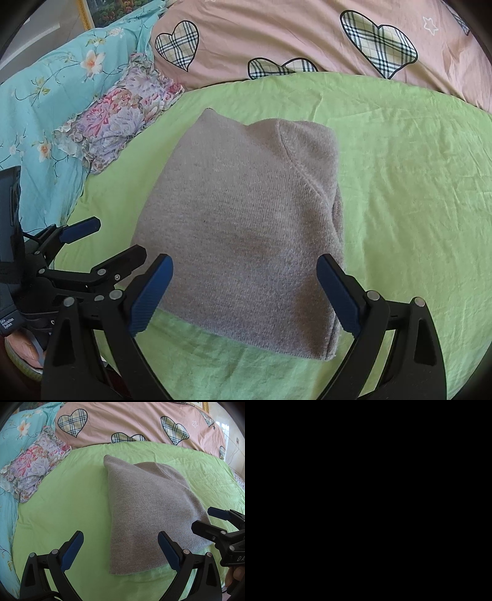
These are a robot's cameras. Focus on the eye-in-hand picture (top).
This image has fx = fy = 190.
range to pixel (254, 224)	16.3 centimeters
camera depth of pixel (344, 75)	35.0 centimeters
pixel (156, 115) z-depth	57.1 centimeters
